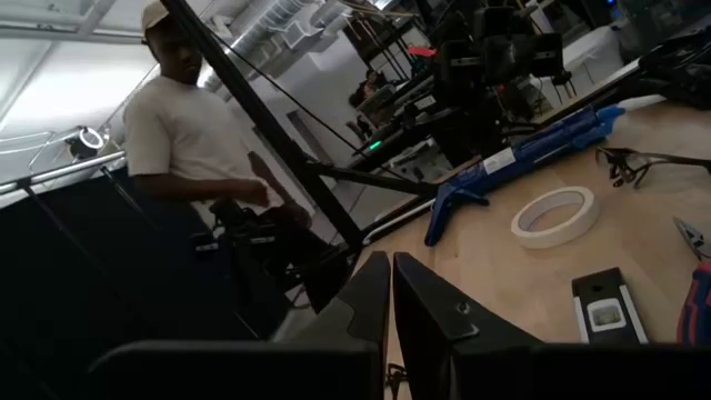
How far from point (460,29) is point (582,49)?
A. 69.6 inches B. 137.8 inches C. 35.2 inches D. 17.8 inches
-> A. 69.6 inches
So which is further, point (582,49) or point (354,21)?
A. point (354,21) B. point (582,49)
-> A. point (354,21)
What's the distance from my viewpoint to point (80,226)?
A. 124.4 inches B. 18.4 inches C. 34.8 inches D. 65.8 inches
-> D. 65.8 inches
Depth to point (483,205), please.
A. 23.4 inches B. 49.5 inches
-> A. 23.4 inches
Point (460,29) and point (650,210): which one is nearer to the camera?
A. point (650,210) B. point (460,29)
-> A. point (650,210)
